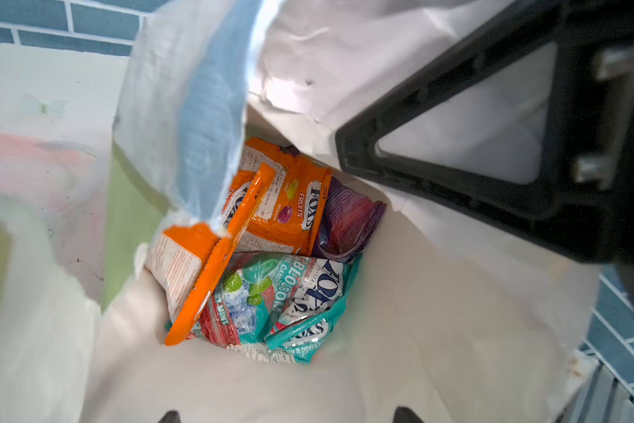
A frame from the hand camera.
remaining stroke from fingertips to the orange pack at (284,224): 13.7 centimeters
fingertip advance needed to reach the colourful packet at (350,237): 14.2 centimeters
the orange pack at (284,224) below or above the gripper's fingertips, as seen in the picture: above
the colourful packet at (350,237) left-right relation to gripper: right
